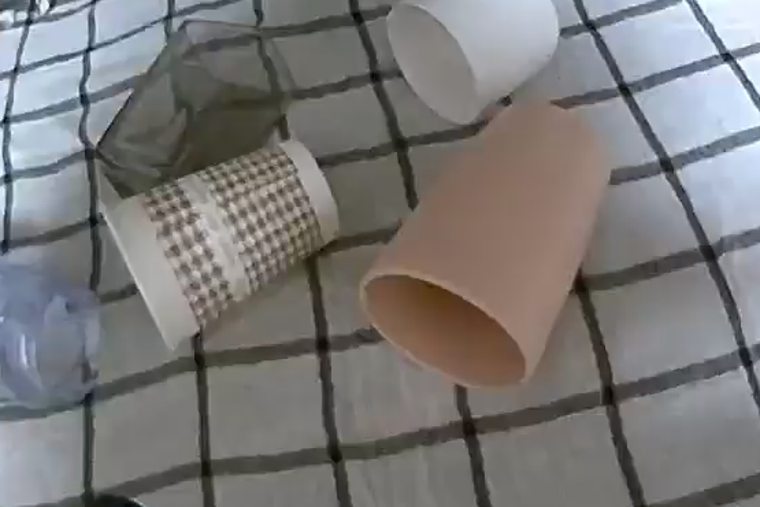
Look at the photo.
To slide the patterned paper cup at <222, 230> until it touches the pink paper cup at <473, 280>, which way, right or left, must the patterned paper cup at <222, 230> be pushed as seen in the image? right
In the image, which direction should the pink paper cup at <473, 280> be nudged to increase its distance from the patterned paper cup at <222, 230>, right or left? right
